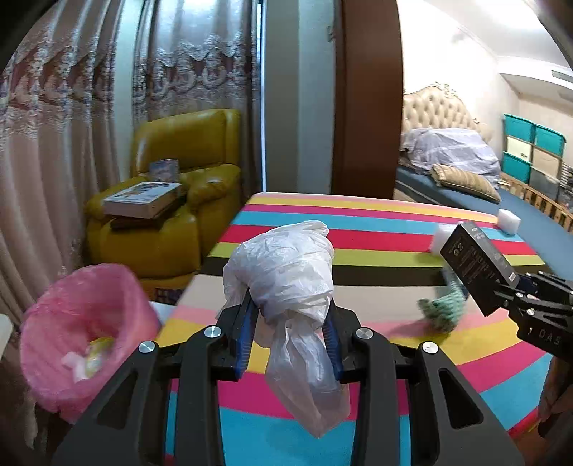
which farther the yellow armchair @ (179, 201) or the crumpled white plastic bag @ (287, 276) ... the yellow armchair
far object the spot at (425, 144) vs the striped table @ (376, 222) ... the spot at (425, 144)
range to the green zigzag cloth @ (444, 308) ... 18.6 cm
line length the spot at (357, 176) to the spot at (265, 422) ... 78.0 cm
